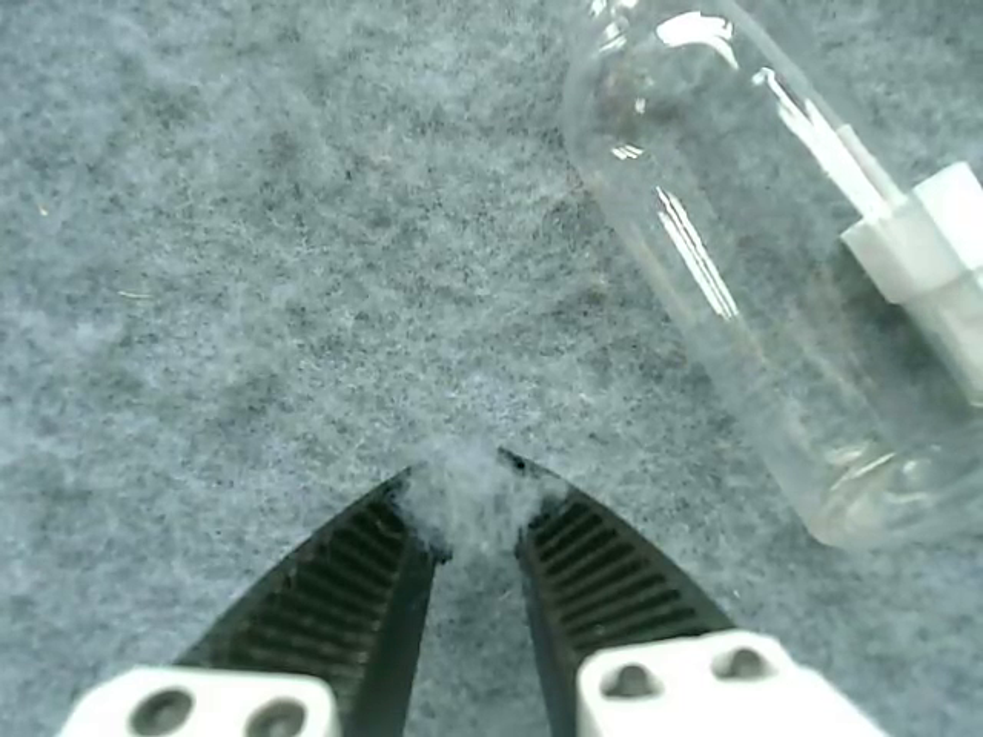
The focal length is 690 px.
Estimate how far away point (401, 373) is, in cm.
13.9
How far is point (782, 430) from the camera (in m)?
0.14
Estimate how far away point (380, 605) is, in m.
0.10
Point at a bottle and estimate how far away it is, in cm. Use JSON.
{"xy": [817, 277], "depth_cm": 13.9}
